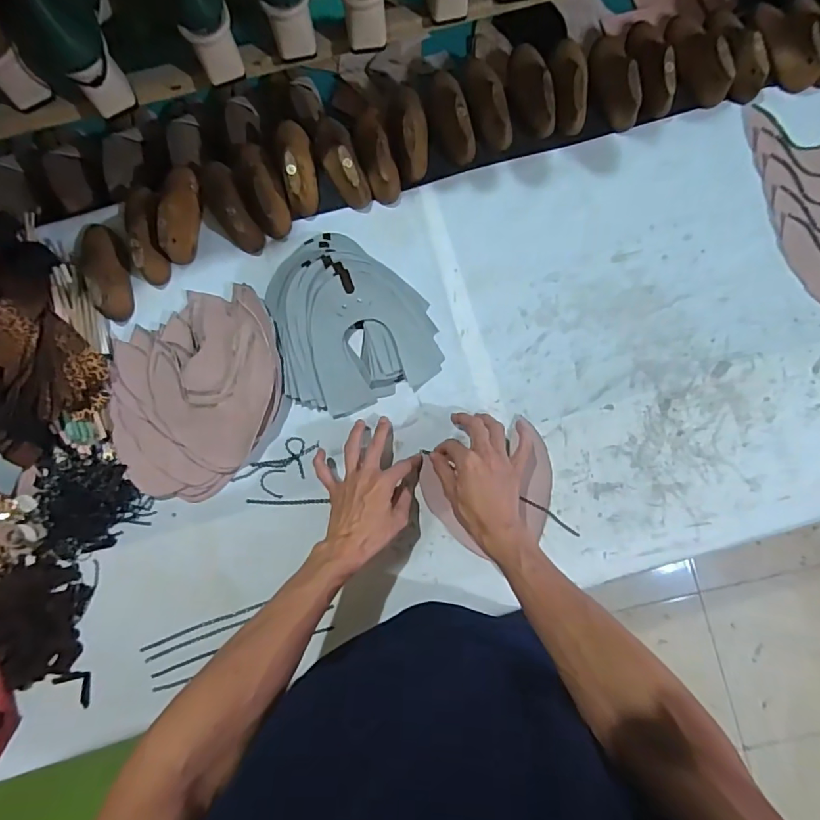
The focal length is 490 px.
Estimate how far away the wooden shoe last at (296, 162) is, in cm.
66.3
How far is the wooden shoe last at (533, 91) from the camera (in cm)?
67.2
